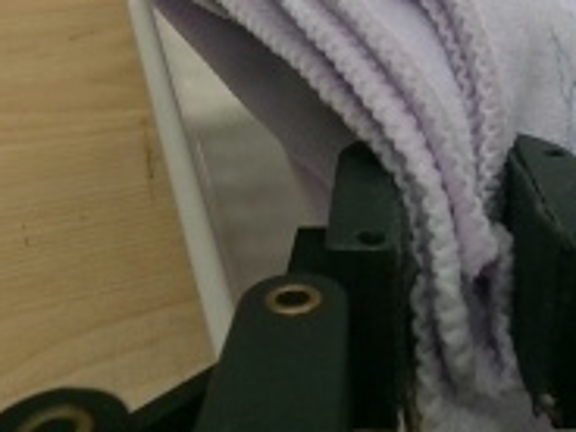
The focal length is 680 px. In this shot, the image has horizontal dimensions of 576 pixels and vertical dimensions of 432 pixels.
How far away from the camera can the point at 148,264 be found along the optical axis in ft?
0.777

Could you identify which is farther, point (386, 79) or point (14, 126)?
point (14, 126)

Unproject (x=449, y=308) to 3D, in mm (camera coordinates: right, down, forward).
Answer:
(21, 12, 89)

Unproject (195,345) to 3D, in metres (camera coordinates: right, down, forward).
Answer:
(-0.027, 0.040, 0.221)

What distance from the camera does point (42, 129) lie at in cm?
27.0

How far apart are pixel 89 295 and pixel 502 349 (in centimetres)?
16.6

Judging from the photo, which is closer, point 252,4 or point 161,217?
point 252,4

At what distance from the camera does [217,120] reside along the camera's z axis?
27.0 cm

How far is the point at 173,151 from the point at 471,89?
8.2cm

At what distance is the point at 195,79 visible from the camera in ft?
0.926

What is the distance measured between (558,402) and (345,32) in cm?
5.5

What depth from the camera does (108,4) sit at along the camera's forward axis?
12.15 inches

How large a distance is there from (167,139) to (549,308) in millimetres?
105

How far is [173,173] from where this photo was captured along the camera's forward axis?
156mm

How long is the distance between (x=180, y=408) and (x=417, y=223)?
39 millimetres

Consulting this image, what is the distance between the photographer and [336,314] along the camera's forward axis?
0.227ft

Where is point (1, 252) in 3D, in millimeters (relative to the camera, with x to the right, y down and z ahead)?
(-93, 11, 241)

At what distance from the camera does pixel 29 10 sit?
307 millimetres

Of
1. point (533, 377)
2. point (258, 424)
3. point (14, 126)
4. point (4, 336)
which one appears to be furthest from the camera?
point (14, 126)

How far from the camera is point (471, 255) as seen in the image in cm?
9.0

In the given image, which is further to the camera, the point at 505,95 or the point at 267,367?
the point at 505,95

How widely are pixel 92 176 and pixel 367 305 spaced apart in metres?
0.197

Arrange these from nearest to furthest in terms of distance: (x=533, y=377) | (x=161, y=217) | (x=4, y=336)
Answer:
(x=533, y=377) < (x=4, y=336) < (x=161, y=217)
